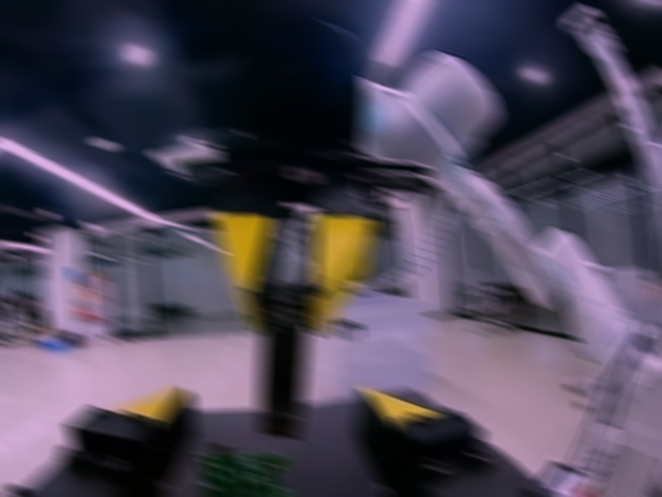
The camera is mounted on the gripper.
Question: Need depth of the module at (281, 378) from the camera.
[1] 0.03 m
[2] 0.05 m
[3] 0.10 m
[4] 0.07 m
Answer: [3] 0.10 m

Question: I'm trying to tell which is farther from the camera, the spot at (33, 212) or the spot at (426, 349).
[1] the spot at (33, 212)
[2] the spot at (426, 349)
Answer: [1] the spot at (33, 212)

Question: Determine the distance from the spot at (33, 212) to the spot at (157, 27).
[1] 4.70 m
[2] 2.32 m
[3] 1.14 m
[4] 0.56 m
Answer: [1] 4.70 m

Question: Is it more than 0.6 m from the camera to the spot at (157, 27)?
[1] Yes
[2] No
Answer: [1] Yes

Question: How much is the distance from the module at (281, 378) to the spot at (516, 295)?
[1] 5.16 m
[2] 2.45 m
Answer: [1] 5.16 m

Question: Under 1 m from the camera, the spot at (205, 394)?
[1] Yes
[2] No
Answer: [2] No

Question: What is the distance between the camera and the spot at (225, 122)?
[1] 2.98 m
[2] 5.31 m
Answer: [1] 2.98 m

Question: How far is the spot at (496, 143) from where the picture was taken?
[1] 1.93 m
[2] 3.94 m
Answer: [2] 3.94 m

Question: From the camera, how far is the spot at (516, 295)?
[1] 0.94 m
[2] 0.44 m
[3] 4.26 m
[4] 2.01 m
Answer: [3] 4.26 m

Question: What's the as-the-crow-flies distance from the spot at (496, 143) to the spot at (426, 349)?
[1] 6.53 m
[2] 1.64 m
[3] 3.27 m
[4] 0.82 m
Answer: [3] 3.27 m

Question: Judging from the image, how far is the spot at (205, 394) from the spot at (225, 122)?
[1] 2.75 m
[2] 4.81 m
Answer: [1] 2.75 m

